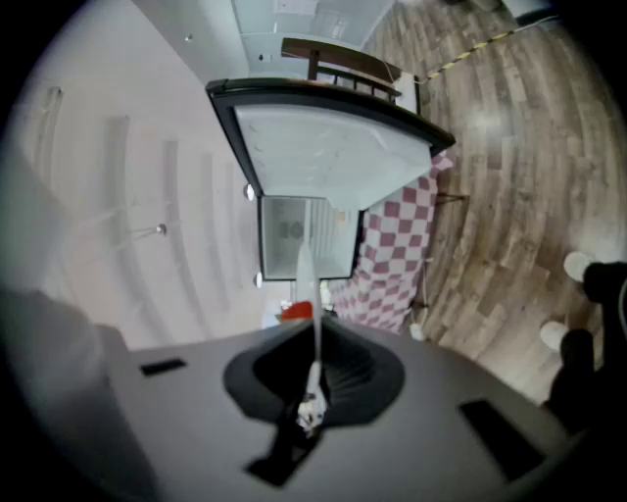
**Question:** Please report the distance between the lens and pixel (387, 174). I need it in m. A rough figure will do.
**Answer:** Maybe 0.34m.

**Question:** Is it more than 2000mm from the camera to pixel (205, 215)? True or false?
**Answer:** true

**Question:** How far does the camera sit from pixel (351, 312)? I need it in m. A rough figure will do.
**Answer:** It's about 0.80m away.

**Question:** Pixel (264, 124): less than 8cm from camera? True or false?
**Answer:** false

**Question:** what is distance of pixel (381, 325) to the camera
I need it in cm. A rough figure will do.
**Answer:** I'd say 79cm.

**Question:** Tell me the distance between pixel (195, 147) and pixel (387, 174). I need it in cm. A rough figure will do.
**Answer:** Straight line: 391cm.

